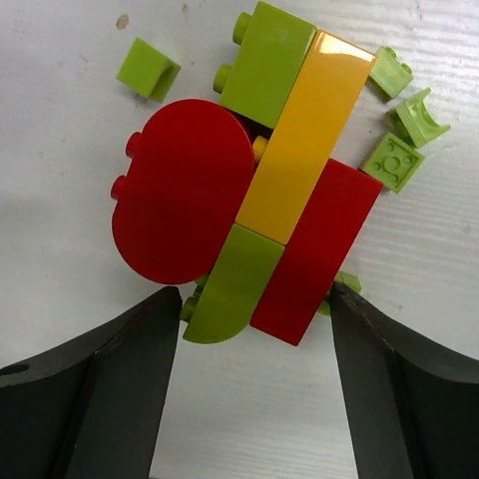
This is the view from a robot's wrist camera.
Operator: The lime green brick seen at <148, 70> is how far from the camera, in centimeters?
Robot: around 13.5 cm
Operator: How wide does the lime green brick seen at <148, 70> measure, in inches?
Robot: around 0.7 in
